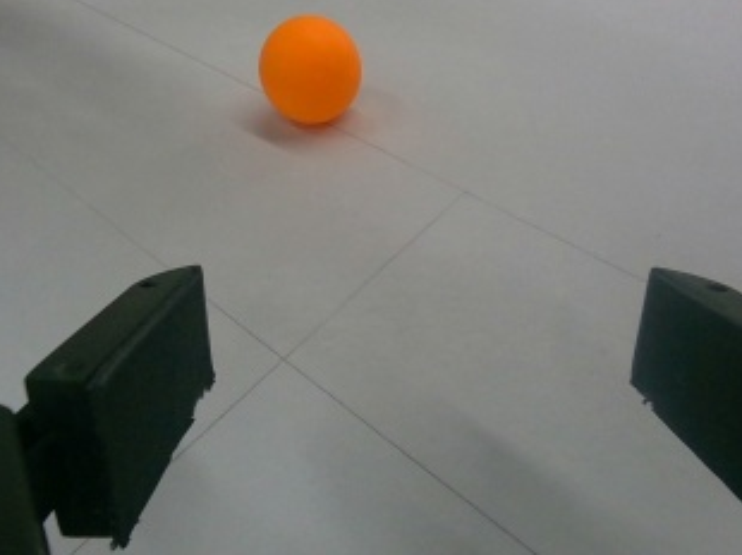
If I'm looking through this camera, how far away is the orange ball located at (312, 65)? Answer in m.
0.189 meters
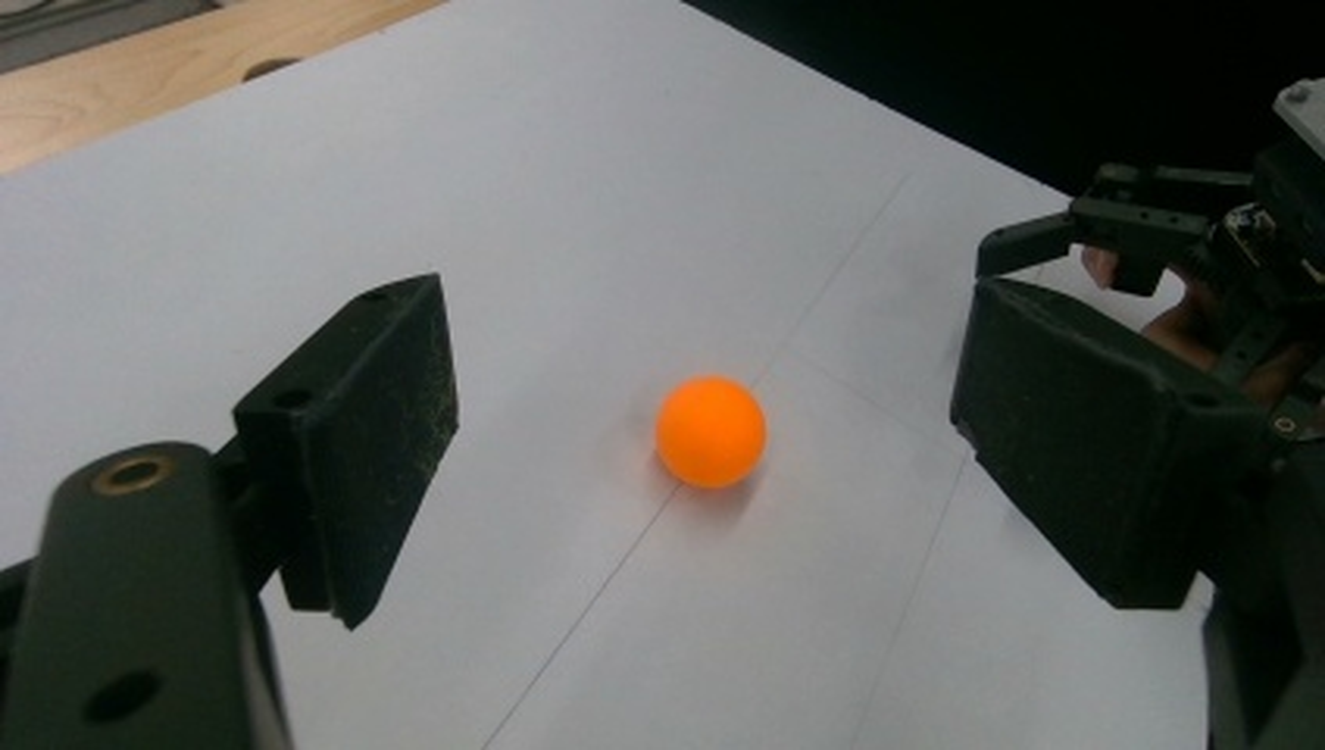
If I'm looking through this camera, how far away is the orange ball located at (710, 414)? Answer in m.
0.230 meters
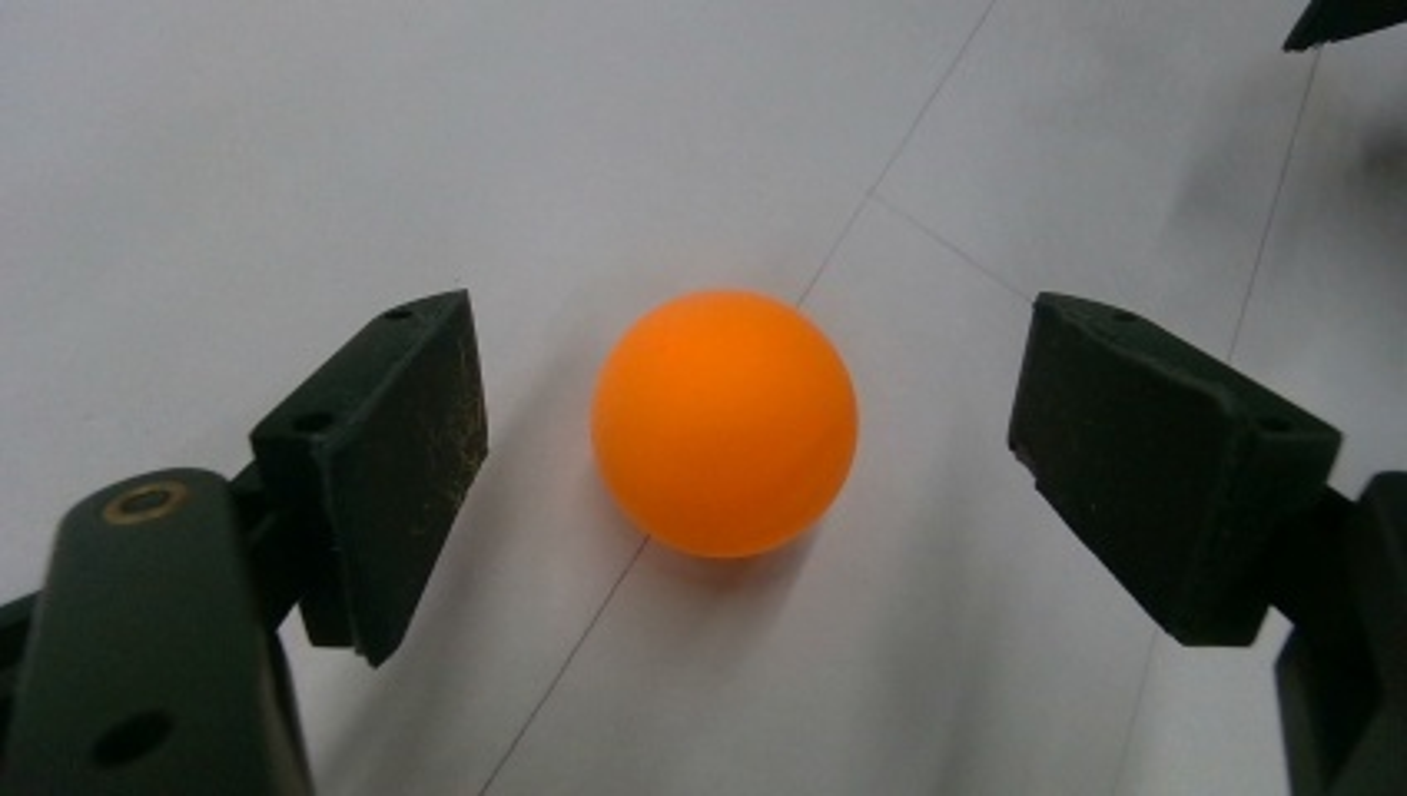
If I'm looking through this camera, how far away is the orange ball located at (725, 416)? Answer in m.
0.091 meters
